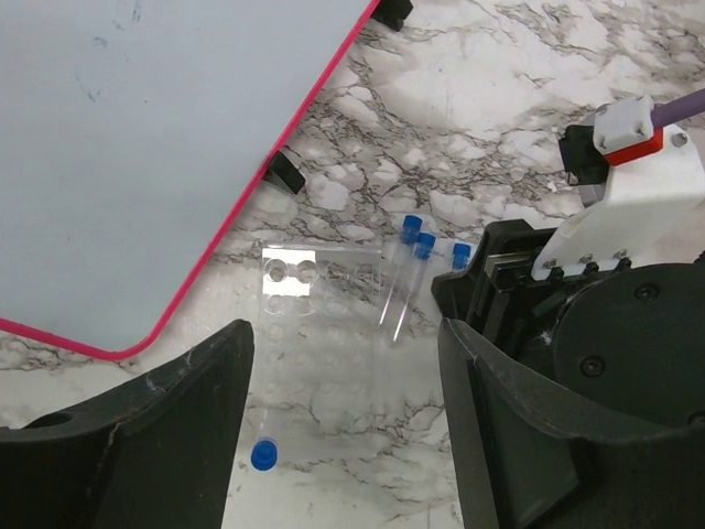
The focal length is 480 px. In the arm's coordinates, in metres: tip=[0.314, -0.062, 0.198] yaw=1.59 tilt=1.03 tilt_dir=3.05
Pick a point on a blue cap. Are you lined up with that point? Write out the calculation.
Blue cap: at (264, 456)
Spot straight below the gripper: (310, 337)
Gap right in the image ≈ -0.027 m
Gap up in the image ≈ -0.059 m
Image right, in the arm's axes = (cos(yaw), sin(yaw)) = (cos(1.59), sin(1.59)) = (-0.019, 1.000)
Image up, in the arm's axes = (-sin(yaw), cos(yaw)) = (-1.000, -0.019)
Move = gap right × image right + gap up × image up = -0.027 × (-0.019, 1.000) + (-0.059) × (-1.000, -0.019) = (0.060, -0.026) m
Target = tip + move = (0.314, -0.062) + (0.060, -0.026) = (0.374, -0.088) m
Distance to move = √(0.060² + (-0.026)²) = 0.065 m
Lined up (within 0.02 m)? 0.065 ≥ 0.02, so no
